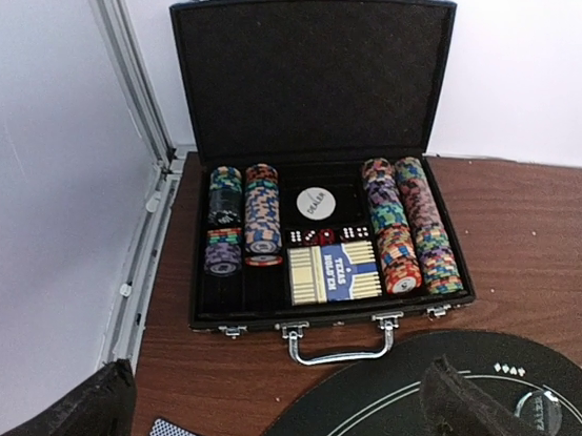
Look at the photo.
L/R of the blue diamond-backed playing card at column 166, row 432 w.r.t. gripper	left
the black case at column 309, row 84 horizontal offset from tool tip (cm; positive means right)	3
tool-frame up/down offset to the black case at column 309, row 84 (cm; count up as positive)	5
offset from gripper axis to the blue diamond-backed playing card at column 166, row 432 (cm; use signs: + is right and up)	[-11, -23]
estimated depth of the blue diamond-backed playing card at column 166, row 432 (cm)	28
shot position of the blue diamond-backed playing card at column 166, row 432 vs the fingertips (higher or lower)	lower
